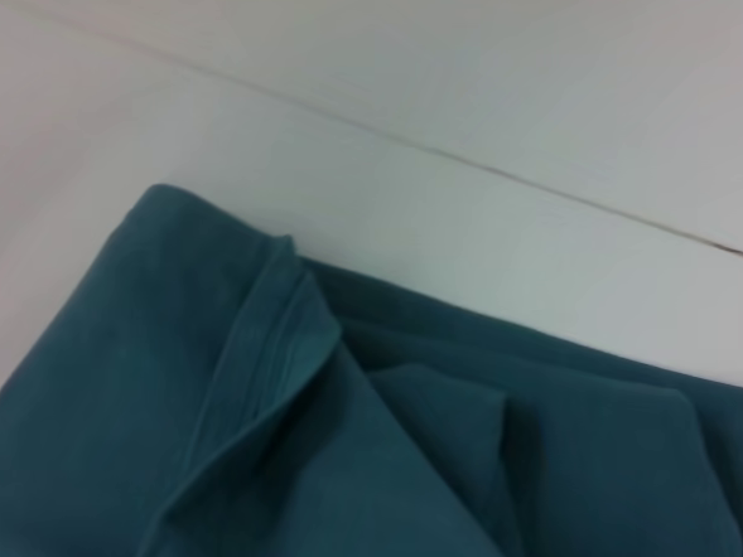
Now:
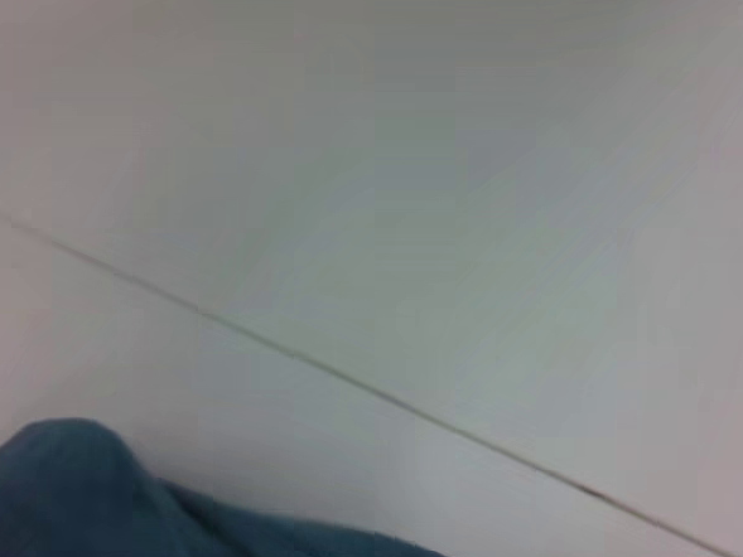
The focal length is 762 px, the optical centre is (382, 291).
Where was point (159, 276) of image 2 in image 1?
[276, 84]
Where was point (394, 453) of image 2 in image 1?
[519, 228]
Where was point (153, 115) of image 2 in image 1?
out of view
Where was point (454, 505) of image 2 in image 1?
[584, 272]
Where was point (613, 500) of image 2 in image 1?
out of view
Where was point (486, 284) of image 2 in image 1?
[611, 61]
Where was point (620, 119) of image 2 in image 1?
out of view
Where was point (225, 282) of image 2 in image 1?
[340, 85]
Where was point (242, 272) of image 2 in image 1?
[356, 74]
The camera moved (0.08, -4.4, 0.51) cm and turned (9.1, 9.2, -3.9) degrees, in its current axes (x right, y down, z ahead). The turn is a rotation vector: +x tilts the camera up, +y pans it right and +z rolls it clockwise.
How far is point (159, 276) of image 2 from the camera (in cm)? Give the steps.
In image 1: (276, 84)
Lens distortion: small
Without the rotation = (276, 84) rotated by (-9.1, -9.2, 3.9) degrees = (163, 194)
Parallax in y = 194 − 276 = -82 px
Pixels from centre = 194 − 291 = -97 px
Depth = (focal length × move down − pixels from centre × move ahead) ÷ parallax = (762 × (-4.4) − (-97) × 0.51) ÷ (-82) = (-3352.8 − (-49.47)) ÷ (-82) = -3303.33 ÷ (-82) = 40.3 cm
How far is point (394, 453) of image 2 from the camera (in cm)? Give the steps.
In image 1: (519, 228)
Lens distortion: small
Without the rotation = (519, 228) rotated by (-9.1, -9.2, 3.9) degrees = (395, 355)
Parallax in y = 355 − 453 = -98 px
Pixels from centre = 355 − 291 = 64 px
Depth = (focal length × move down − pixels from centre × move ahead) ÷ parallax = (762 × (-4.4) − 64 × 0.51) ÷ (-98) = (-3352.8 − 32.64) ÷ (-98) = -3385.44 ÷ (-98) = 34.5 cm
